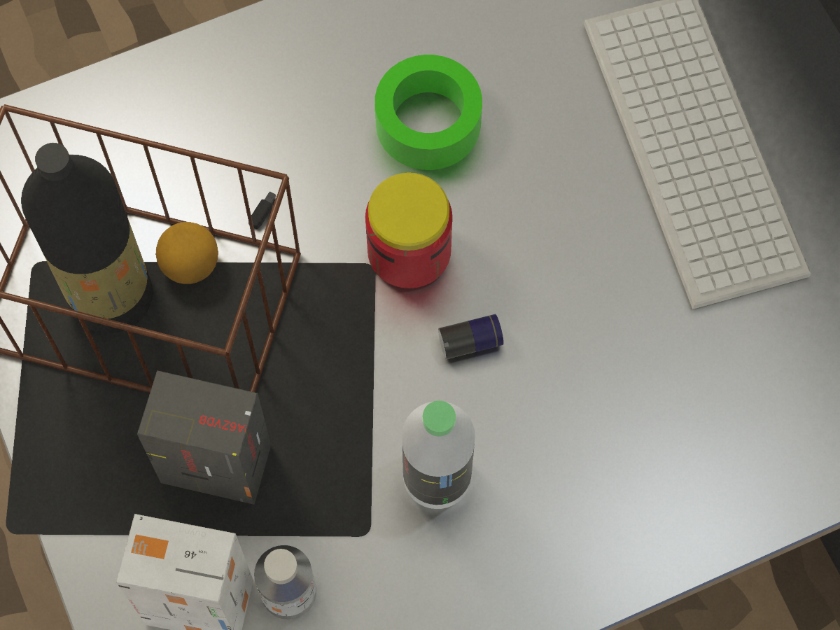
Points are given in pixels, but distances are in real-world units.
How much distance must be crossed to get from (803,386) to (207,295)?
623mm

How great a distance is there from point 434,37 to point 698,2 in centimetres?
29.7

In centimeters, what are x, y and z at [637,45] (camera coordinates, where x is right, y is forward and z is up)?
(23.9, 189.8, 29.6)

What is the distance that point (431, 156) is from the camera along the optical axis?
1830 mm

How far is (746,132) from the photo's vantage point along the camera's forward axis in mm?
1861

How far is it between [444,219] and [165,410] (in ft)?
1.125

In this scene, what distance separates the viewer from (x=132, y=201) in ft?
6.052

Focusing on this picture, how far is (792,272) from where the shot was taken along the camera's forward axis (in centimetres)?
179.9

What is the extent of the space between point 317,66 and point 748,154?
481 millimetres

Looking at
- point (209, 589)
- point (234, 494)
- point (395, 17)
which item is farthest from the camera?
point (395, 17)

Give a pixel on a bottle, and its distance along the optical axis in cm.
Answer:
[285,582], 158.7 cm

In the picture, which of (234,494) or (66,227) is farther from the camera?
(234,494)

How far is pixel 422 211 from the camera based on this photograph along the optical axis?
5.645 feet

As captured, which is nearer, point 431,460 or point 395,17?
point 431,460

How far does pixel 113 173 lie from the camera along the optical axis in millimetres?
1753

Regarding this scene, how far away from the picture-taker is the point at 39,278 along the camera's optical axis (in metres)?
1.810

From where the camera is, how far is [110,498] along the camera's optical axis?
5.643 feet

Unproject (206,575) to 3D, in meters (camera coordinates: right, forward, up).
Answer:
(-0.187, 1.509, -0.228)
